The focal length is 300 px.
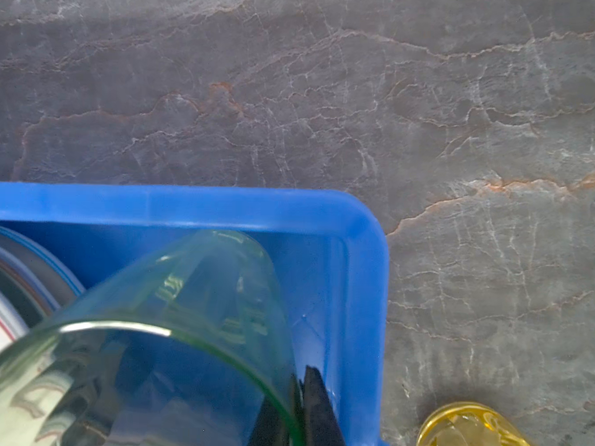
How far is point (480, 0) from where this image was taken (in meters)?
0.166

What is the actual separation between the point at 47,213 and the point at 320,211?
0.289 feet

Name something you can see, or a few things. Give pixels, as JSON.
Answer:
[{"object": "translucent green cup", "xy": [186, 328]}]

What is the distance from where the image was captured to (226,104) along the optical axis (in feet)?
0.607

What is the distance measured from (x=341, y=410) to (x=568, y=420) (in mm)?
178

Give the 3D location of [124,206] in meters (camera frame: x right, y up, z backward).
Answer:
(-0.054, 0.005, -0.092)

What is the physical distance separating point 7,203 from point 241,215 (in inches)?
3.12

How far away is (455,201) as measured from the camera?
0.176 m

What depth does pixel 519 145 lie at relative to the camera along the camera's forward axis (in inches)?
6.69

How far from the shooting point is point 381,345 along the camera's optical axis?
0.089 meters

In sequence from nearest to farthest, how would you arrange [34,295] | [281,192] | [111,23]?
[281,192]
[34,295]
[111,23]

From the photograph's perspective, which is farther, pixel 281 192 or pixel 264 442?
pixel 281 192

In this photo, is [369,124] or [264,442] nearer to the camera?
[264,442]

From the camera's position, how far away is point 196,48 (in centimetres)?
18.4

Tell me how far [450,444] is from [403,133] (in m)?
0.161

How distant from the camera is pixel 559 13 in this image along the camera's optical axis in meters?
0.162

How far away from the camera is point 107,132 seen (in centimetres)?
19.5

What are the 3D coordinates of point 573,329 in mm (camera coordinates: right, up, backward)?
(159, -57, -175)
